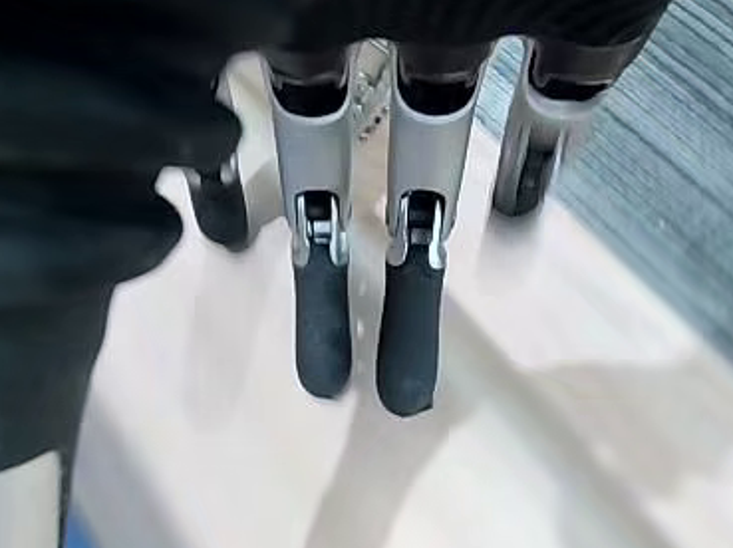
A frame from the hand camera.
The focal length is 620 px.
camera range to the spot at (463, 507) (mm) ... 167
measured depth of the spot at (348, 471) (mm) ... 176
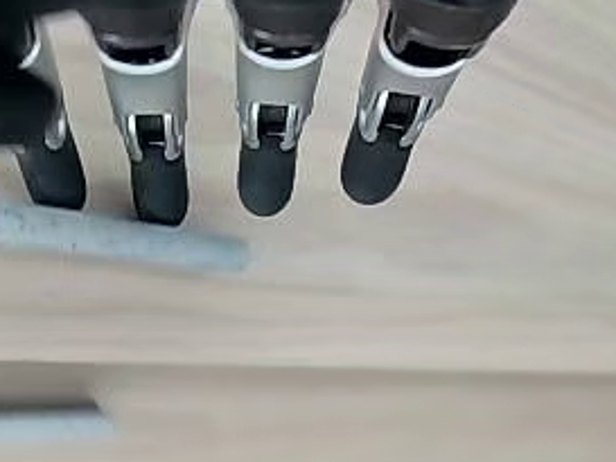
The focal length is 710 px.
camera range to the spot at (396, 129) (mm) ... 176
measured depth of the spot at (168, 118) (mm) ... 176
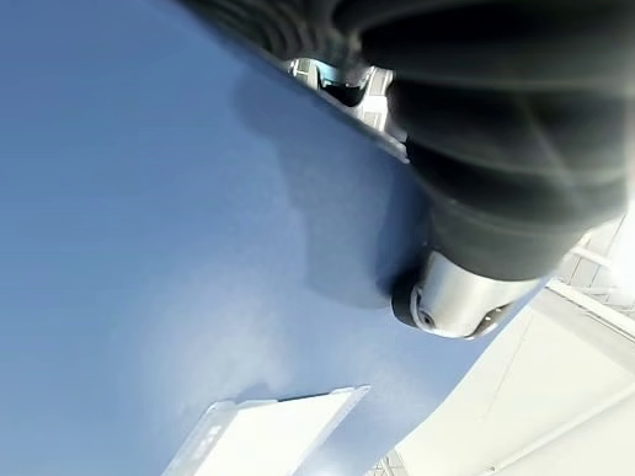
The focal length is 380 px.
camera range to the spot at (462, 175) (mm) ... 69
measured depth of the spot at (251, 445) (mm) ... 129
